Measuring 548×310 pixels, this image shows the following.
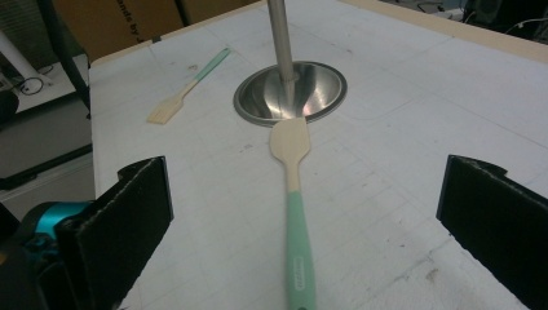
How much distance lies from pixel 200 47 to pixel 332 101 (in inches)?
12.42

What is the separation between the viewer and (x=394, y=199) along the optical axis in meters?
0.225

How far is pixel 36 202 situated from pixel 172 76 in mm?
1116

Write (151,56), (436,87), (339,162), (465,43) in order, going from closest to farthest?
(339,162), (436,87), (465,43), (151,56)

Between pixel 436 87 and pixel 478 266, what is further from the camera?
pixel 436 87

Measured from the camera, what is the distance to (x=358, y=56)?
400 mm

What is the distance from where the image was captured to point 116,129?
37.0cm

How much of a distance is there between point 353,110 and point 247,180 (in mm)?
145

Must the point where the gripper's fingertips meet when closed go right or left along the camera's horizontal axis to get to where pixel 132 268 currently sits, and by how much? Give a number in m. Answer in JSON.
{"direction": "left", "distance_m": 0.044}

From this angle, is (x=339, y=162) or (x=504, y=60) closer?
(x=339, y=162)

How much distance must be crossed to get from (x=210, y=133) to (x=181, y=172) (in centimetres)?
6.2

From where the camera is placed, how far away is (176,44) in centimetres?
55.1

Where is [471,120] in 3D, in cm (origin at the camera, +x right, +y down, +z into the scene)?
(19.4, -3.4, 27.3)

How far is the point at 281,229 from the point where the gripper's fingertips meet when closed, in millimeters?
123

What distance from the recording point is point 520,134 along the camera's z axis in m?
0.249

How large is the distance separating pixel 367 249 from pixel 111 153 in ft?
0.997

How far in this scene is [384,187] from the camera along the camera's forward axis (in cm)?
23.5

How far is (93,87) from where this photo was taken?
18.88 inches

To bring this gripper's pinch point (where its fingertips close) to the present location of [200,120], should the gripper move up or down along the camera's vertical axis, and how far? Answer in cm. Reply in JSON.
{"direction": "up", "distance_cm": 5.1}

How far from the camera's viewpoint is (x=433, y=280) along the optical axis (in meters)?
0.178

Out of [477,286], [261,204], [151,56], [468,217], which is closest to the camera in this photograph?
[468,217]

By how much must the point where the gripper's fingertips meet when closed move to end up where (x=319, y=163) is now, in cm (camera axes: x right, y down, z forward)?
(3.5, 0.0, 15.5)

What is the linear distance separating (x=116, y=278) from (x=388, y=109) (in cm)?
30.2

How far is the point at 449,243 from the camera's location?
0.193m

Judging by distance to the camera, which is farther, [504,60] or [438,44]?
[438,44]

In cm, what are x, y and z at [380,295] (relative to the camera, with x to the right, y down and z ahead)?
(6.8, 8.9, 17.8)

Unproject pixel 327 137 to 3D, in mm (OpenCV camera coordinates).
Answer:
(56, -18, 290)
